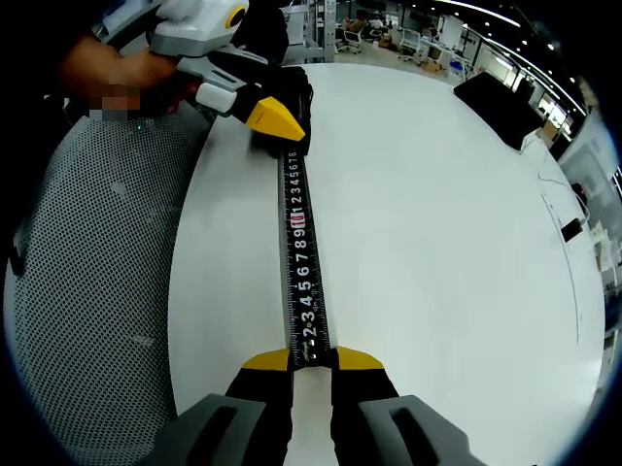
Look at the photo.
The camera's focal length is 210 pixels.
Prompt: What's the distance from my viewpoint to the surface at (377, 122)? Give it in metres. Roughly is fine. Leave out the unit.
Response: 0.23

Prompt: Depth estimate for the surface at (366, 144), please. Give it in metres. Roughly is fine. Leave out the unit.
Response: 0.21

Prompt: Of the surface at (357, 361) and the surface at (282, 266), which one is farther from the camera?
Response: surface at (282, 266)

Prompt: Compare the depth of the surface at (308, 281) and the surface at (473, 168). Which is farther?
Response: surface at (473, 168)

